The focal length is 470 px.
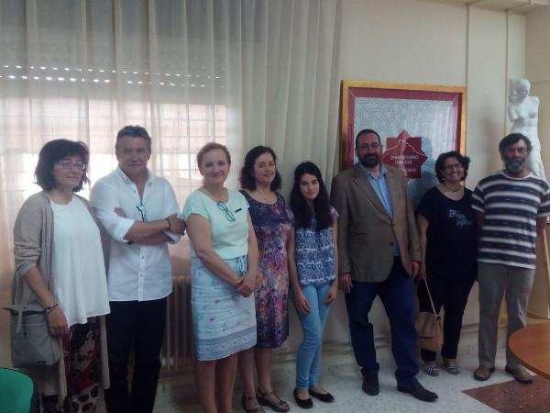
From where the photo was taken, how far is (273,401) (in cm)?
255

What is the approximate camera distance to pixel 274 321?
244 centimetres

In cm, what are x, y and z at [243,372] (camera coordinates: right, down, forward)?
(-17, 88, 249)

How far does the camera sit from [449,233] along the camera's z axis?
291 cm

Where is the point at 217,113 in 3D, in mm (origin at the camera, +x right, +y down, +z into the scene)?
(-323, -524, 2625)

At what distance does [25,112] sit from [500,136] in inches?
123

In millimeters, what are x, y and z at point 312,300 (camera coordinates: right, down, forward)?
(203, 513, 2547)

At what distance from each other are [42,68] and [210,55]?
846 millimetres

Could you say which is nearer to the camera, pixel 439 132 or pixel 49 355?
pixel 49 355

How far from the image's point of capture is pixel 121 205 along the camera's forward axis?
6.71 ft

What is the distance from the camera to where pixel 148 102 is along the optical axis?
2.51 metres

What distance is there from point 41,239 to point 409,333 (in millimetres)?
2036

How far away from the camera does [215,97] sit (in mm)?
2621

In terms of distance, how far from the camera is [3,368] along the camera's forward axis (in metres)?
1.32

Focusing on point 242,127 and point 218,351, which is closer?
point 218,351

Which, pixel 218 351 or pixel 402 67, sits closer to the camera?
pixel 218 351

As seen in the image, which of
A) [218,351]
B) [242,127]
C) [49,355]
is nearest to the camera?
[49,355]

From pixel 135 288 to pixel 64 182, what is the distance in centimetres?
54

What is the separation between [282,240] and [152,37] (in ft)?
4.17

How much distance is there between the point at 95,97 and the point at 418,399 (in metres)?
2.42

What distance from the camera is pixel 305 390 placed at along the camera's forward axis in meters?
2.62

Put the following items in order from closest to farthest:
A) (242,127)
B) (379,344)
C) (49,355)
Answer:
(49,355) < (242,127) < (379,344)

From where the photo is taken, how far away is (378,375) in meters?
2.91
